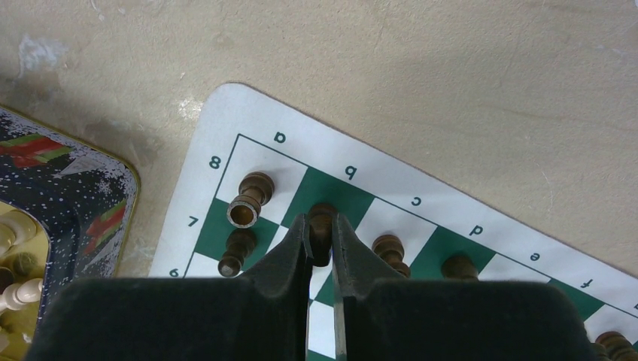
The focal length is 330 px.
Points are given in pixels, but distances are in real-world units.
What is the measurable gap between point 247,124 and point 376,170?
0.07 meters

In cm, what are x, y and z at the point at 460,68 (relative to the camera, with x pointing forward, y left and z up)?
(14.3, -5.9, 5.2)

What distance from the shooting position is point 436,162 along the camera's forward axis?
0.520 feet

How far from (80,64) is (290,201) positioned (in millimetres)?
116

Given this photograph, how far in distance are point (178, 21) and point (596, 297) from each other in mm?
260

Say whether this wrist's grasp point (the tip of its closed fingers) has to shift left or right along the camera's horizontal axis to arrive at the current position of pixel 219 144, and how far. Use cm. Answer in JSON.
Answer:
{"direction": "left", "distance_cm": 5.0}

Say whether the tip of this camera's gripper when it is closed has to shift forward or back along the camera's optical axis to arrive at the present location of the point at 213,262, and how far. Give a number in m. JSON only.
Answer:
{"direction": "forward", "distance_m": 0.034}

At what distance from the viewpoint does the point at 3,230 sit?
0.523 feet

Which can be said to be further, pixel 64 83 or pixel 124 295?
pixel 64 83

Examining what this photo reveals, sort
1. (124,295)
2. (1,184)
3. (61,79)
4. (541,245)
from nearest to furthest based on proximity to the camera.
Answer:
(124,295)
(1,184)
(61,79)
(541,245)

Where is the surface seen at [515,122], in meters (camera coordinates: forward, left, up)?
(0.150, -0.088, 0.029)

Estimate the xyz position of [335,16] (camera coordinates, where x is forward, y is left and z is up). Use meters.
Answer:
(0.137, -0.005, 0.071)

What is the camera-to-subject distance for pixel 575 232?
170mm

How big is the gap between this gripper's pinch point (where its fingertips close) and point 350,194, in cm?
2.4

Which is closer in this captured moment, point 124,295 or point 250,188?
point 124,295

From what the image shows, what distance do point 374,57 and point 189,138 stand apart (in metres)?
0.10

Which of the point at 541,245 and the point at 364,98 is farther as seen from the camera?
the point at 541,245

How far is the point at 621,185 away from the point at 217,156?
7.88 inches

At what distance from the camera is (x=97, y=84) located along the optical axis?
15.1cm

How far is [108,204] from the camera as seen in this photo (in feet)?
0.47

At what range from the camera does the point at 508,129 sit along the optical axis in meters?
0.15

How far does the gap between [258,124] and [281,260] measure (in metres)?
0.08

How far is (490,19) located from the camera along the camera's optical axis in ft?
0.44

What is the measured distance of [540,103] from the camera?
0.482 feet

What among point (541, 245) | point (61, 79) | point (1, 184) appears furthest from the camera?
point (541, 245)

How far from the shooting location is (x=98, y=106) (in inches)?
6.08

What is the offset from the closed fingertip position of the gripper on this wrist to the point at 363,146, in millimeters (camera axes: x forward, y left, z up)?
(7, -20, 34)
